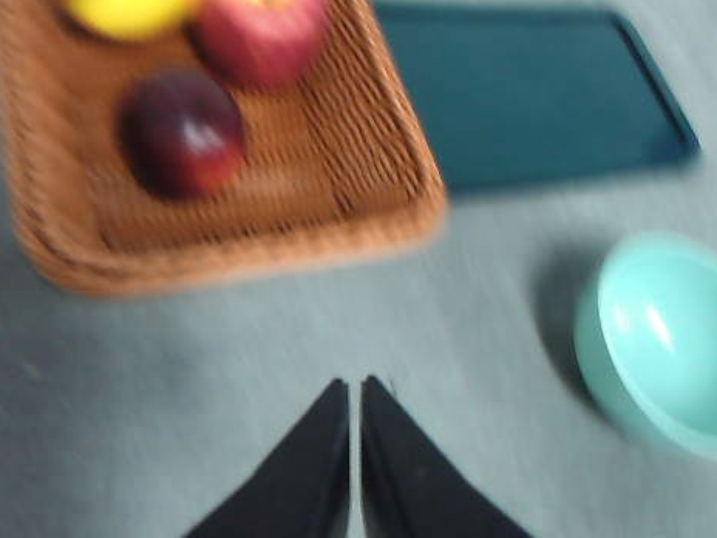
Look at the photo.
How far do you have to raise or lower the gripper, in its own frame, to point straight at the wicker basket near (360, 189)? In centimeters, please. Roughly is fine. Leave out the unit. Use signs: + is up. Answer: -4
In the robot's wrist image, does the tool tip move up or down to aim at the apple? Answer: up
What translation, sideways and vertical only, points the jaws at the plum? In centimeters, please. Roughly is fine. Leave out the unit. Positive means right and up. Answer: -8, 0
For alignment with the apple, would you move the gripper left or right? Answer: left
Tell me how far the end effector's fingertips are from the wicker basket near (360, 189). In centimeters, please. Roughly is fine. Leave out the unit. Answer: 27
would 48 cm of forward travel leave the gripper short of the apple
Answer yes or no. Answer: No.
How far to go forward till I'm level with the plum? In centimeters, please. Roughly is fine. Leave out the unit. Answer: 21
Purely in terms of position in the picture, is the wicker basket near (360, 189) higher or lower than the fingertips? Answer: Higher.
